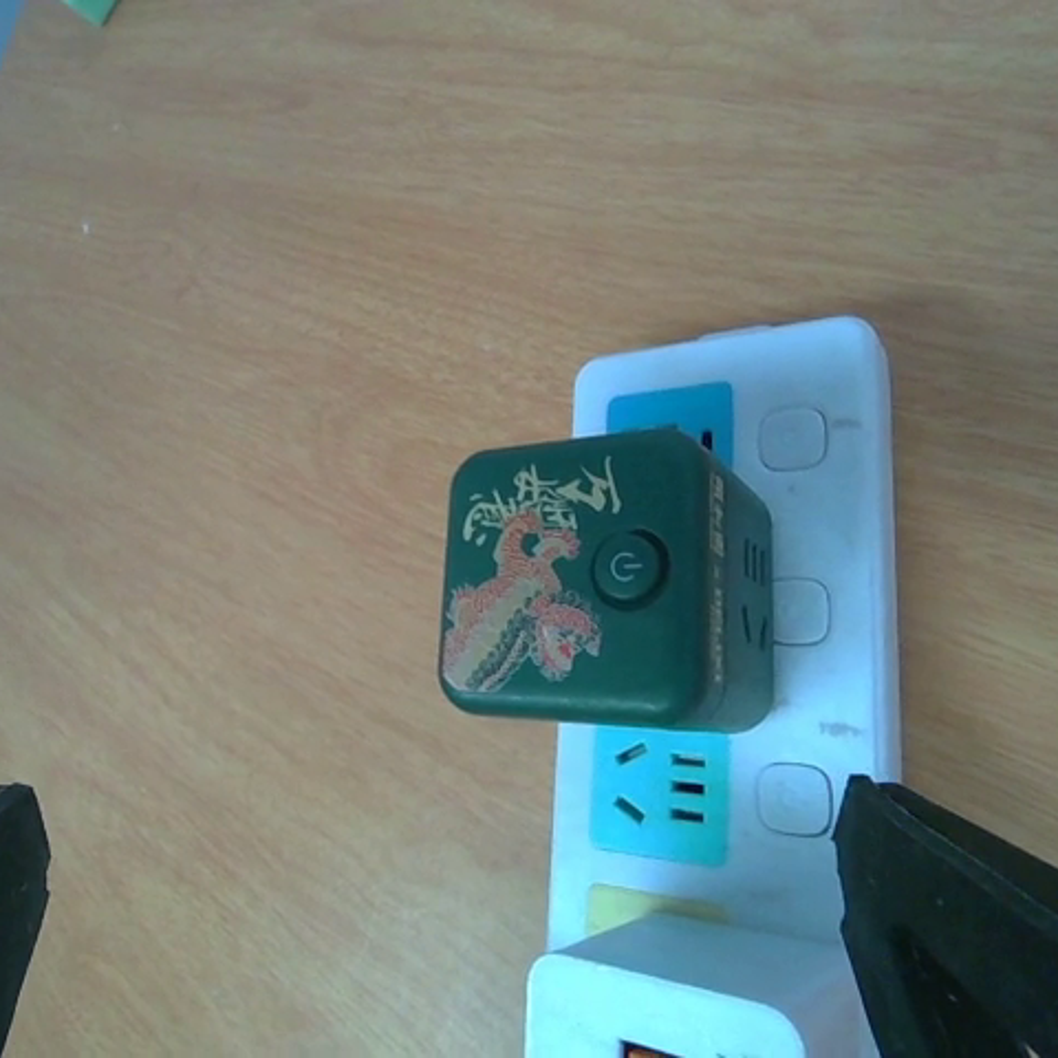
If the button located at (794, 792) and the dark green plug traded places, would the dark green plug then be on the right or left of the button located at (794, 792) in the photo?
right

Compared with the left side of the image, does the right side show less or more of the button located at (794, 792)?
more

Suppose you tipped the photo onto its side so its top edge faced right. Which of the teal outlet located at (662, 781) or the dark green plug would sit nearer the left edge?
the teal outlet

Sliding a ruler held flat across the picture from its top edge downward, which of the dark green plug or the teal outlet does the ruler reach first?
the dark green plug

